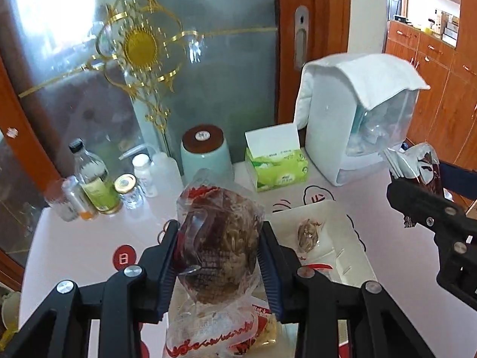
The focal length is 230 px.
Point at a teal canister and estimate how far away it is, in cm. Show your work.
Position in the image: (203, 143)
Edges: (181, 154), (228, 151)
Span in the image = √((228 − 181)² + (154 − 151)²) = 47 px
Physical span ≈ 9.7 cm
Distance from the camera = focal length × physical span / span in the image = 230 × 9.7 / 47 = 47.5 cm
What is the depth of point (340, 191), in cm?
49.2
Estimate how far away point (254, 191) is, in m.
0.52
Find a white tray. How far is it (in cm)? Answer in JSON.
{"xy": [339, 248], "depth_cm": 36.5}
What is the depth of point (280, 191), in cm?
51.4
